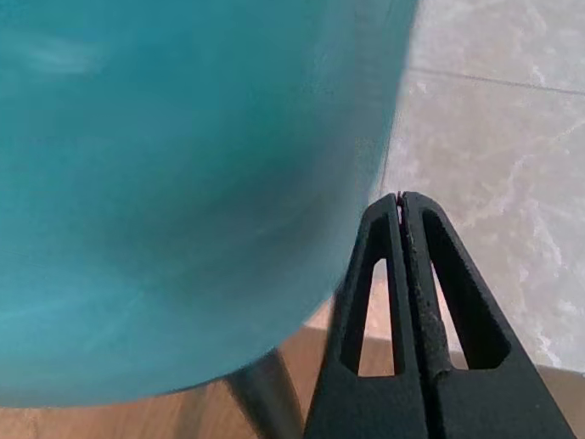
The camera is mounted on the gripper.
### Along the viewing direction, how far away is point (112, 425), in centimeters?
76.0 centimeters

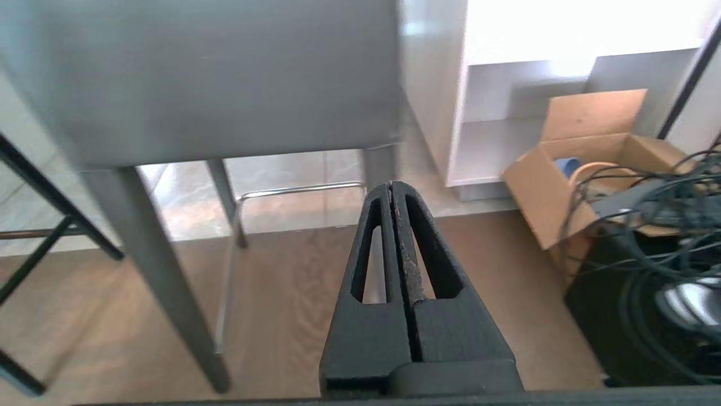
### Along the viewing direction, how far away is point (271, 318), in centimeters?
86.5 centimeters

